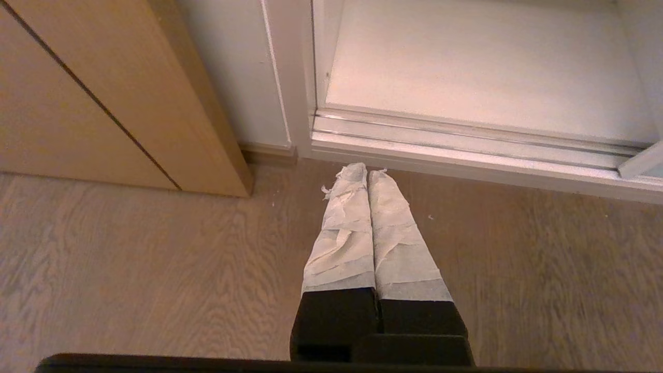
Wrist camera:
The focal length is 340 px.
the floor located at (130, 269) camera range (mm): 695
estimated depth of the point at (233, 234) (mm): 729
estimated 3D distance, the floor located at (130, 269) to the point at (56, 331) (mm): 166
real distance the point at (627, 311) to the point at (590, 305) (mm): 72
camera depth of the point at (56, 331) (mm): 644
the point at (627, 311) distance from lens (mm): 682
the point at (567, 295) camera range (mm): 692
